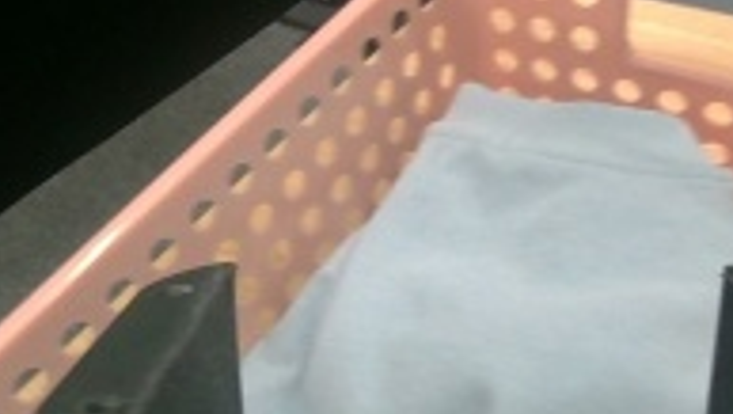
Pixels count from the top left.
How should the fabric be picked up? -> Pinch a raised fold or edge gently between the fingers and lift it straight up.
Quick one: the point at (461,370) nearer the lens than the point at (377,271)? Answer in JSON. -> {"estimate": true}
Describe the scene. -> A pale blue piece of fabric sits inside a pink plastic basket with rows of round holes in its sides. Dark gripper fingers show at the lower left and right edges. Beyond the basket there is a grey surface and a dark area.
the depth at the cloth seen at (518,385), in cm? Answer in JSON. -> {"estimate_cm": 17.5}
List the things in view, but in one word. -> Laundry
